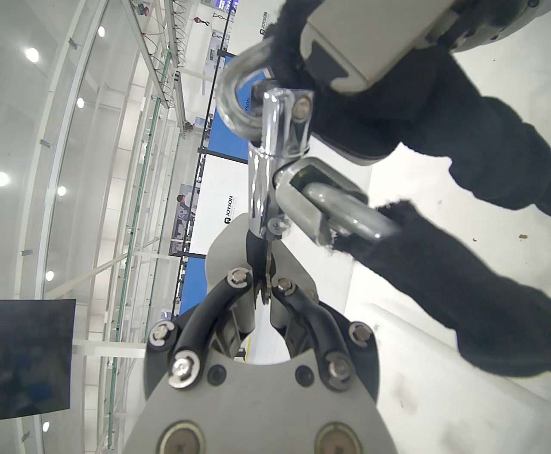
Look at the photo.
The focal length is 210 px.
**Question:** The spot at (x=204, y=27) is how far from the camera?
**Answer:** Roughly 4.3 m.

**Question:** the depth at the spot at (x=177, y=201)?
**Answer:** 5.2 m.

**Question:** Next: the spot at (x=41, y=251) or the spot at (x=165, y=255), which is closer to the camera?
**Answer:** Pretty sure it's the spot at (x=41, y=251).

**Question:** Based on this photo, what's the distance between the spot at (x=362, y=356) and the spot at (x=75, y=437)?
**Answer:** About 7.0 m apart.

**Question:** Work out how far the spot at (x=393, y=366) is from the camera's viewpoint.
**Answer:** Somewhere near 0.3 m.

